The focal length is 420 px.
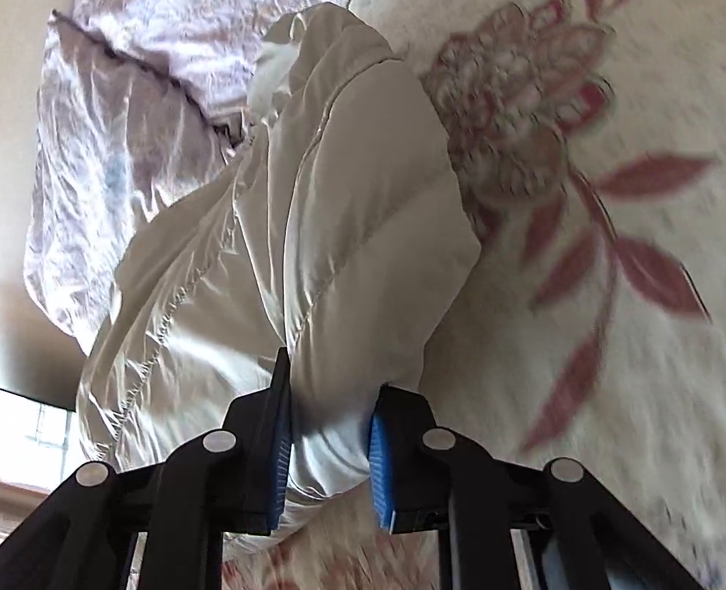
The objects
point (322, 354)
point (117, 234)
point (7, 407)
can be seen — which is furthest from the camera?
point (7, 407)

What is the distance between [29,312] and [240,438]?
1119mm

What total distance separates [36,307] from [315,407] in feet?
3.565

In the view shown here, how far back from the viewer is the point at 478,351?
0.153 metres

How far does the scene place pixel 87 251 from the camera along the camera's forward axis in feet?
1.920

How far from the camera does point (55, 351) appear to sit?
0.963 m

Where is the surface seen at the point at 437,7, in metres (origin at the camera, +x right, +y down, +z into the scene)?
(0.052, -0.183, 0.223)

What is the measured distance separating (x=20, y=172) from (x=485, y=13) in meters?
0.817

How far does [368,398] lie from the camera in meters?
0.102

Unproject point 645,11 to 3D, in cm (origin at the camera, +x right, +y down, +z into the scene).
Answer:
(11.5, -10.5, 10.8)

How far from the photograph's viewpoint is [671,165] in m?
0.103

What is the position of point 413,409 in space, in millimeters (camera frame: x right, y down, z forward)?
(12, 27, 95)

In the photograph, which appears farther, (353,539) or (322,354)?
(353,539)

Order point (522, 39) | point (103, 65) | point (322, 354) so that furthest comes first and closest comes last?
point (103, 65) → point (522, 39) → point (322, 354)

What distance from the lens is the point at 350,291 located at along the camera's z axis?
0.104m

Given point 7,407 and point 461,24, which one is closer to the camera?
point 461,24

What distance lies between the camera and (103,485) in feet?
0.199

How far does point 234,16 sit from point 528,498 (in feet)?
1.572

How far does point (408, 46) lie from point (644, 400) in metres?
0.244

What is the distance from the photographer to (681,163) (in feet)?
0.327

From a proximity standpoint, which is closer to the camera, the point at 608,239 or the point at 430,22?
the point at 608,239

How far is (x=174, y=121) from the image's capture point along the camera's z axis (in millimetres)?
452

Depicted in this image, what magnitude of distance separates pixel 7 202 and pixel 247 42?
2.103 ft
